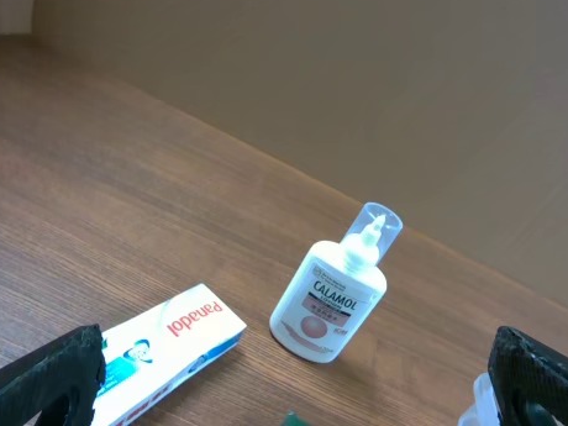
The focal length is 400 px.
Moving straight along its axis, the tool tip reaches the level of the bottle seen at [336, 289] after 0.159 m.
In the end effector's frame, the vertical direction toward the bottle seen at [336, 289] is down.
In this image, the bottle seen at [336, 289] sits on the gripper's right.
